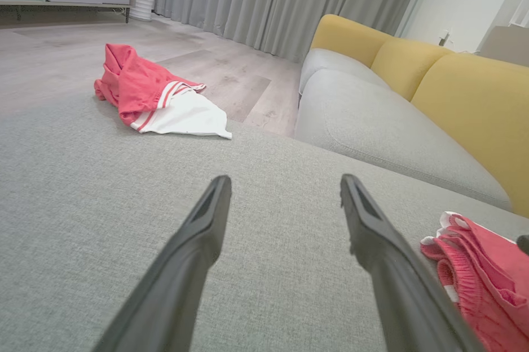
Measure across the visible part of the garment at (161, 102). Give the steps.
Physical size ≈ 19.2 cm
Opposite edges: (104, 73), (230, 138)
Apparent size = √((230 − 104)² + (138 − 73)²) = 142 px
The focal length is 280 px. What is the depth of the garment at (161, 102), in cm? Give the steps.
Depth = focal length × physical size ÷ apparent size = 280 × 19.2 ÷ 142 = 37.9 cm
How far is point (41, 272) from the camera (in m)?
0.176
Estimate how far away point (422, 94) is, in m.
1.522
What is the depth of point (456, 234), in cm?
26.6
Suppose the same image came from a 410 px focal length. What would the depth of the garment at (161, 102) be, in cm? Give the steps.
Depth = focal length × physical size ÷ apparent size = 410 × 19.2 ÷ 142 = 55.4 cm
